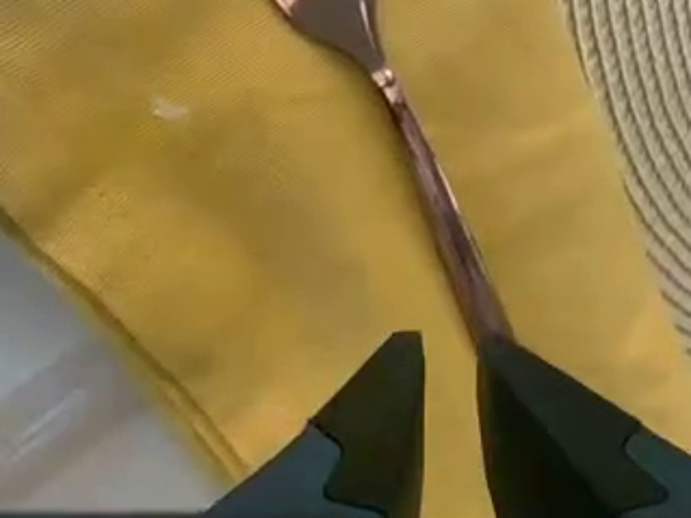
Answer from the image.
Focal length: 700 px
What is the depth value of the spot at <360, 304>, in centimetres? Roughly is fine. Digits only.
15
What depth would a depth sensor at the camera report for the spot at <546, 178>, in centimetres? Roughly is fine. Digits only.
15
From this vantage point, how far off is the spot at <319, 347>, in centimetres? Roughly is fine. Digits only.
15
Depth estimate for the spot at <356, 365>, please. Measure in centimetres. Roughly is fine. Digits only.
15
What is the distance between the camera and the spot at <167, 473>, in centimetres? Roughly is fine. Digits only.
15
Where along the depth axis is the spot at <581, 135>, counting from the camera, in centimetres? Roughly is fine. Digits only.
15
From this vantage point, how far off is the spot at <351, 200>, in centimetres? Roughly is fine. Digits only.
14
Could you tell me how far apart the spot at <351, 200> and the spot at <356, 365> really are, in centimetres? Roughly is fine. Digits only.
4
